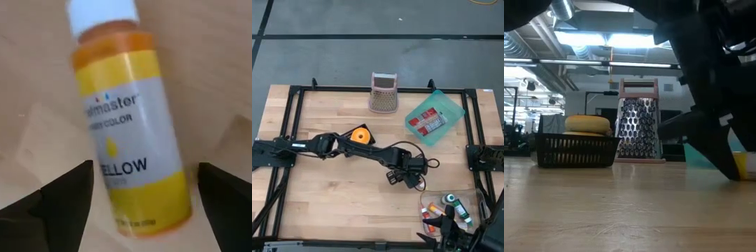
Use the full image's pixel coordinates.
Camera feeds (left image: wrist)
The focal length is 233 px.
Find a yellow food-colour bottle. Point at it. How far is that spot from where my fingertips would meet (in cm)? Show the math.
Where the fingertips would meet: pixel (145, 172), depth ~ 11.0 cm
Yellow food-colour bottle: pixel (129, 129), depth ~ 7.8 cm
Ahead = object depth - fingertip depth = 7.8 - 11.0 = -3.2 cm
Right of the fingertips ~ -0.8 cm
Down from the fingertips ~ -2.0 cm
Total distance = sqrt(ahead**2 + right**2 + down**2) = sqrt((-3.2)**2 + (-0.8)**2 + (-2.0)**2) = 3.9 cm
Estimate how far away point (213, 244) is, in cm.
10.7
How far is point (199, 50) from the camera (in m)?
0.095
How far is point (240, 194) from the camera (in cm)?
7.3
